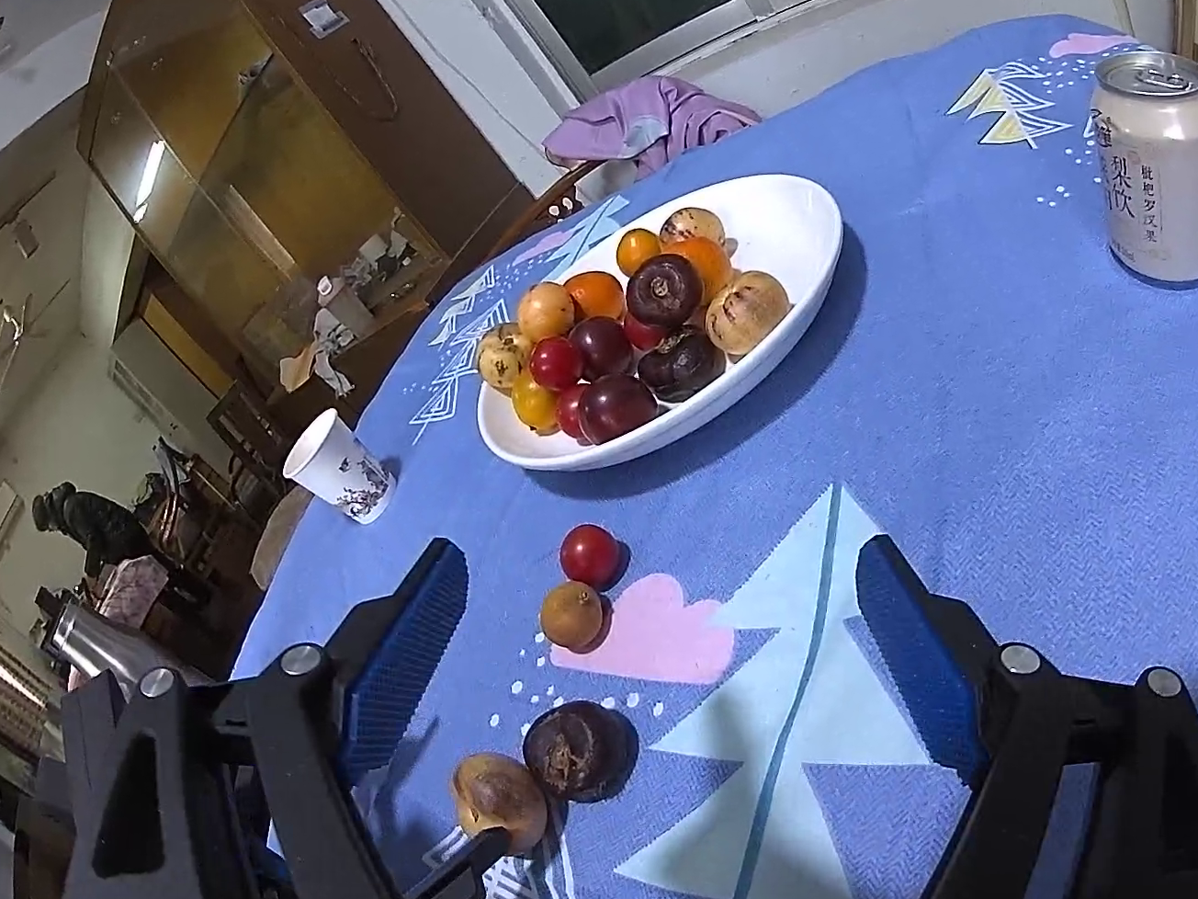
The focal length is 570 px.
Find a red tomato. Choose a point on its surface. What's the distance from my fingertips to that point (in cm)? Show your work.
Where the fingertips would meet: pixel (669, 548), depth ≈ 12.9 cm
Red tomato: pixel (590, 555), depth ≈ 23.8 cm
Ahead = object depth − fingertip depth = 23.8 − 12.9 = 10.9 cm
Right of the fingertips ≈ -3.3 cm
Down from the fingertips ≈ 3.4 cm
Total distance = √(ahead² + right² + down²) = √(10.9² + (-3.3)² + 3.4²) = 11.9 cm
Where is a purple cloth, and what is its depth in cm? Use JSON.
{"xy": [651, 124], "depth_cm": 103.4}
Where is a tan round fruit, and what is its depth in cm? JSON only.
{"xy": [499, 790], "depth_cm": 16.4}
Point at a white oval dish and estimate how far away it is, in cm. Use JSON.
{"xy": [790, 335], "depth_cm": 25.2}
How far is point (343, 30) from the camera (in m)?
1.006
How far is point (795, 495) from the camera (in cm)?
22.6
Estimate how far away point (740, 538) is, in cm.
22.6
